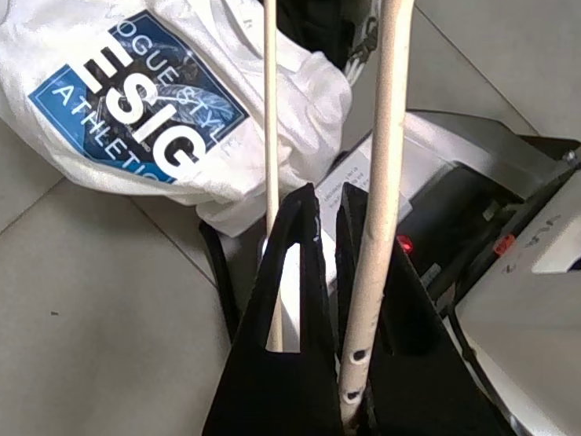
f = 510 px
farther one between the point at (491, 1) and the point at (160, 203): the point at (491, 1)
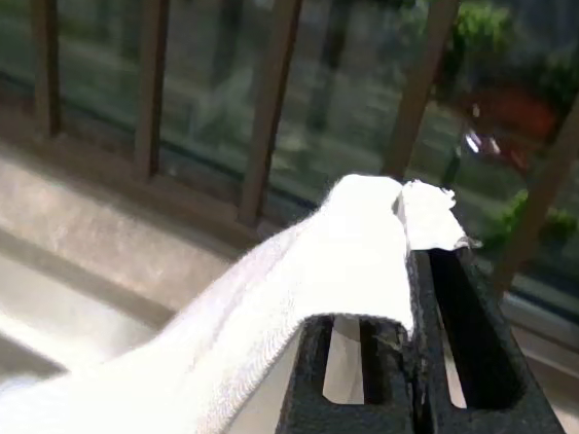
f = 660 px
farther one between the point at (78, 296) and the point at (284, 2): the point at (78, 296)
